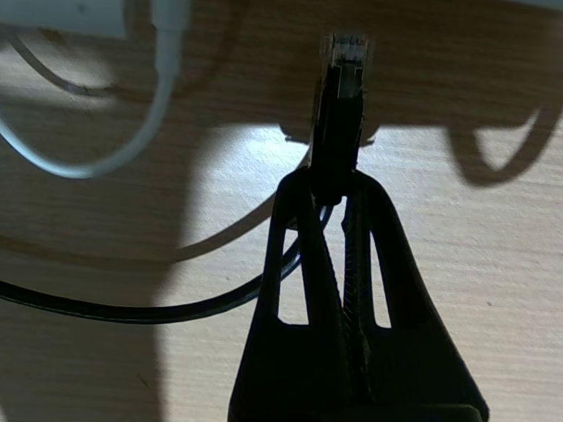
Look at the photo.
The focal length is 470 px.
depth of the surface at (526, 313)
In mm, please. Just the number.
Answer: 175
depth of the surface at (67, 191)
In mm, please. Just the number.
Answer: 150
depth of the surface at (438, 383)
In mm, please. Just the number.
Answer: 74
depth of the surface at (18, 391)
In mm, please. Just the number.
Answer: 215
